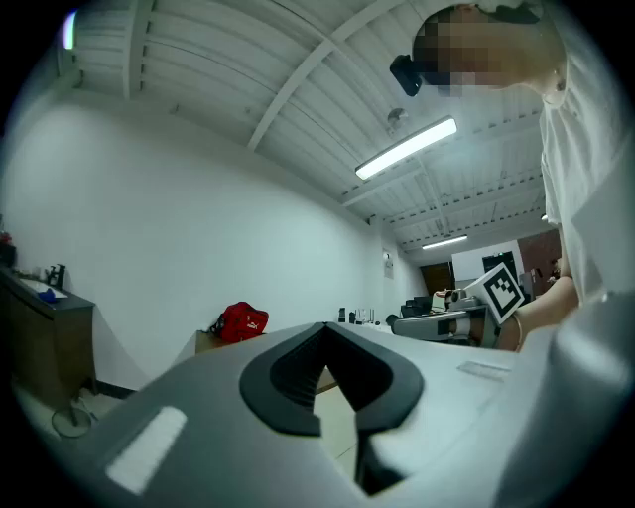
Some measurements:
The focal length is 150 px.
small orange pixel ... Not in the image
red bag in frame ... Yes
